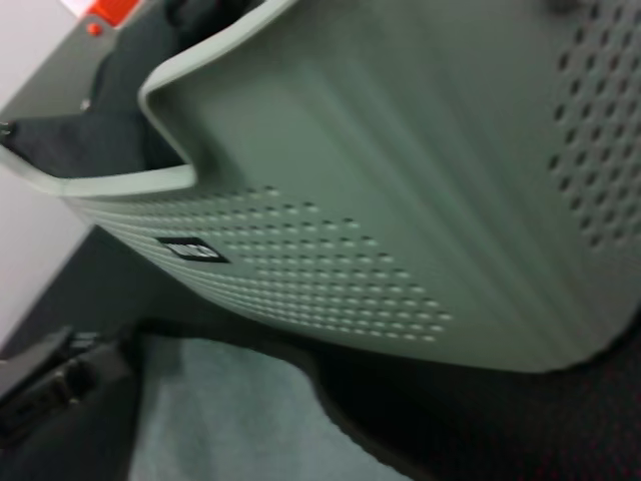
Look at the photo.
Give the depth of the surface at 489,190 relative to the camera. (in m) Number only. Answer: 0.188
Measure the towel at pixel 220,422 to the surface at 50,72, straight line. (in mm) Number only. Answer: 274
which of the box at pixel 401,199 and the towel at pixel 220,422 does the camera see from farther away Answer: towel
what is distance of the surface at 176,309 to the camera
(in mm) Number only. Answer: 505
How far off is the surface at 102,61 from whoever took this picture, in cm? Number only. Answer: 44.2
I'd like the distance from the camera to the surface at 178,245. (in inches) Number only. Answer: 12.5
